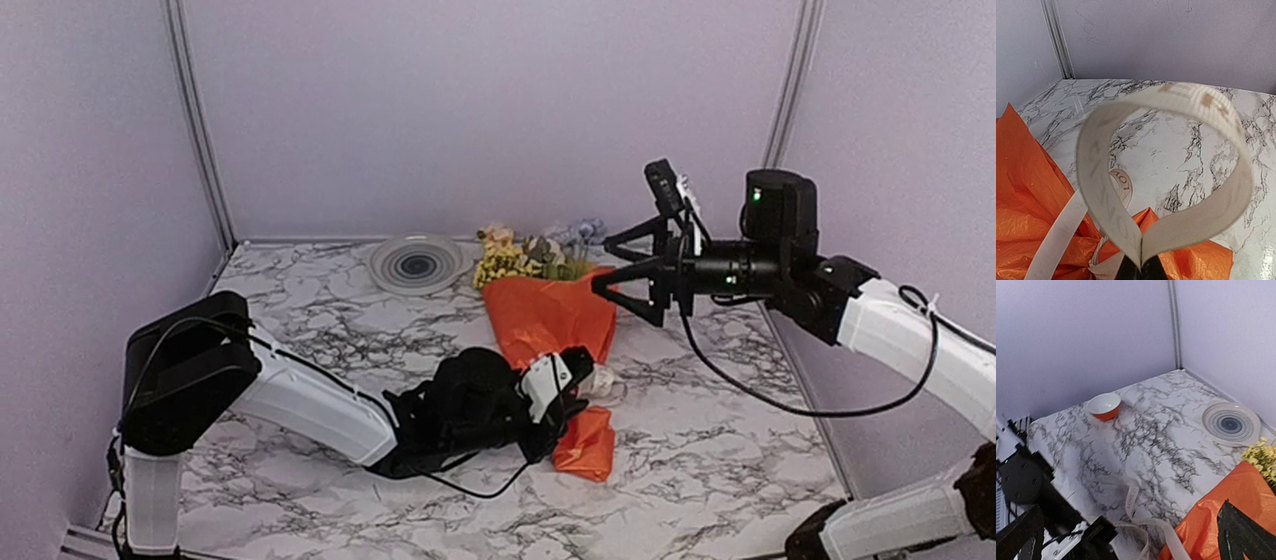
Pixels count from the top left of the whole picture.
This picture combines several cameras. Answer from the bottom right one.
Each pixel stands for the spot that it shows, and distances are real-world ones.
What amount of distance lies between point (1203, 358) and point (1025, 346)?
70.1 cm

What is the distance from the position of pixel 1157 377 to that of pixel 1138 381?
0.095m

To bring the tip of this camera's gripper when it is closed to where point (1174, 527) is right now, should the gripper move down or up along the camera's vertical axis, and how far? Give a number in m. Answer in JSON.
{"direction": "down", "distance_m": 0.167}

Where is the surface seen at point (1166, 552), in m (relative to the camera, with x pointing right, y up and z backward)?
(0.056, -0.236, -0.303)

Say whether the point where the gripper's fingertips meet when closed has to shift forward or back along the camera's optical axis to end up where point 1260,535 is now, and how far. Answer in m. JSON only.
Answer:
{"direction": "back", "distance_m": 0.033}

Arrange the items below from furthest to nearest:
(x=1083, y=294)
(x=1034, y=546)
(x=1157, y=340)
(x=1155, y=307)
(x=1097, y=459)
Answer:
1. (x=1157, y=340)
2. (x=1155, y=307)
3. (x=1083, y=294)
4. (x=1097, y=459)
5. (x=1034, y=546)

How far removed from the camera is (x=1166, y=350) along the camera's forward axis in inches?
35.19

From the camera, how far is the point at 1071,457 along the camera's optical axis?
1.887 feet

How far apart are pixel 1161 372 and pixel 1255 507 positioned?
2.466ft

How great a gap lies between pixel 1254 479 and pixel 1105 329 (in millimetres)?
709

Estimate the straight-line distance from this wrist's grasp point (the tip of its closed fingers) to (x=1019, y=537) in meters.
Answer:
0.055

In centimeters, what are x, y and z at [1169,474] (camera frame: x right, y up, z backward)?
(8.2, -13.3, -47.6)

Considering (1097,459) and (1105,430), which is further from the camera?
(1105,430)

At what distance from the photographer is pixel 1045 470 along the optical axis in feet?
0.969

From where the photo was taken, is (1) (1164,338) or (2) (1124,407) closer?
(2) (1124,407)

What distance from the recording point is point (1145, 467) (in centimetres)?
50.4

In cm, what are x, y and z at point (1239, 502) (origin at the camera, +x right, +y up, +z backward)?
(19.7, -15.6, -32.6)

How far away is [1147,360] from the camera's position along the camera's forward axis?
88.0cm

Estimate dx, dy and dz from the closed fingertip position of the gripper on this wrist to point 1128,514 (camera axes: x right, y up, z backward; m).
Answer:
(-0.013, -0.155, -0.315)

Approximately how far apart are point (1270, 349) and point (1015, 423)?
38.59 inches

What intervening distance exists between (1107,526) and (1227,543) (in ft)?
0.668

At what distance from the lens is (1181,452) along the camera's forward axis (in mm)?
524

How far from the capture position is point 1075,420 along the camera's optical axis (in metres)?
0.716

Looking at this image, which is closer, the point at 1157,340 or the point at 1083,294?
the point at 1083,294

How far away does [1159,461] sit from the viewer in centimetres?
51.4

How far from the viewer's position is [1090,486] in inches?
18.98

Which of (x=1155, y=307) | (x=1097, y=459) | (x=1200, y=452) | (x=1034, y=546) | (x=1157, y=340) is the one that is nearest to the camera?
(x=1034, y=546)
